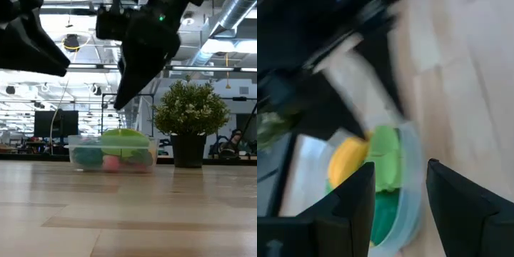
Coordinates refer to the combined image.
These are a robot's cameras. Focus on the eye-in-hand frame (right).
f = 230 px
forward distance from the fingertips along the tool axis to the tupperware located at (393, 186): 9.9 cm
